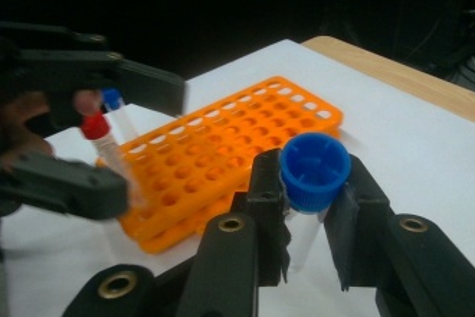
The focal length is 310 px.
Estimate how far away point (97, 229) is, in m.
0.314
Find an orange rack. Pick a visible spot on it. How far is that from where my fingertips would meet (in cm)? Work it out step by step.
Where the fingertips would meet: at (297, 177), depth: about 11.2 cm
Orange rack: at (256, 131), depth: about 33.3 cm
Forward = object depth - fingertip depth = 33.3 - 11.2 = 22.1 cm
Right of the fingertips: about -2.6 cm
Down from the fingertips: about -3.6 cm
Distance = sqrt(forward^2 + right^2 + down^2) = sqrt(22.1^2 + (-2.6)^2 + (-3.6)^2) = 22.5 cm
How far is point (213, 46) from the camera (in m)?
1.204
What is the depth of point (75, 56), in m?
0.172
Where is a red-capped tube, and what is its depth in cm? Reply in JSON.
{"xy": [98, 127], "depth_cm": 23.8}
